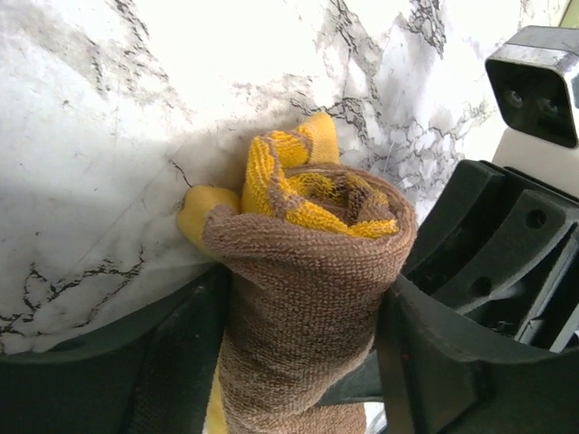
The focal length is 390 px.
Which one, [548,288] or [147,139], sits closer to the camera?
[147,139]

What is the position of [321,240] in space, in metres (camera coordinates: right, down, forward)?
(0.009, 0.006, 0.104)

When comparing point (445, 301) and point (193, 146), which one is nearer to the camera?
point (193, 146)

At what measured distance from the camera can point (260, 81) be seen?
0.431 feet

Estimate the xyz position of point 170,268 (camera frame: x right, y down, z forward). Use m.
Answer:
(-0.039, 0.017, 0.132)

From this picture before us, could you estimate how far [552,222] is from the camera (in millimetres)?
137

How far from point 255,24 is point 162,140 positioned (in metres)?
0.05

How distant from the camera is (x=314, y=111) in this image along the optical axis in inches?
6.30

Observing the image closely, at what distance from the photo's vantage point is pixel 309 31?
0.14 meters

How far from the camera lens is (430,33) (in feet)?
0.70

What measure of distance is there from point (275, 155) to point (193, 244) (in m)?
0.04

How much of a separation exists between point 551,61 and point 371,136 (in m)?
0.09

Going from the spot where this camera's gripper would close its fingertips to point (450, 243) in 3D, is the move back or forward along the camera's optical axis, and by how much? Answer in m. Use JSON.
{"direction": "forward", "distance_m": 0.021}

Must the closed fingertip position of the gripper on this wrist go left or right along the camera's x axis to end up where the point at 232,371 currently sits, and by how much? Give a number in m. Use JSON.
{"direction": "left", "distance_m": 0.022}

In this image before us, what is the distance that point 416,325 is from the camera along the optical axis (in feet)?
0.28

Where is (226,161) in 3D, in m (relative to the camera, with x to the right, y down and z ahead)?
(-0.021, -0.019, 0.133)

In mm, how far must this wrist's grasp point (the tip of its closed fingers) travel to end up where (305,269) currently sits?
44

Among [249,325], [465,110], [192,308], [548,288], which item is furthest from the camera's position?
[465,110]

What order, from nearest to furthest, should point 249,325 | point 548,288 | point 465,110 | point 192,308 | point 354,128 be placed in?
1. point 192,308
2. point 249,325
3. point 548,288
4. point 354,128
5. point 465,110

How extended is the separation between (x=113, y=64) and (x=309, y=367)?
0.332 feet

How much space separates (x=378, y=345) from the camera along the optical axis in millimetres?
126

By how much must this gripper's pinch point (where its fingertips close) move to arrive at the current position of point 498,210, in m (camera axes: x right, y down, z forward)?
(0.090, -0.023, 0.020)

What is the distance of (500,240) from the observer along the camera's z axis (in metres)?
0.15

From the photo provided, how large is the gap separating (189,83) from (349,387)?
0.418 ft

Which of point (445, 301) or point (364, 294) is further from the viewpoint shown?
point (445, 301)

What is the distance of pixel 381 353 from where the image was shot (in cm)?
12.1
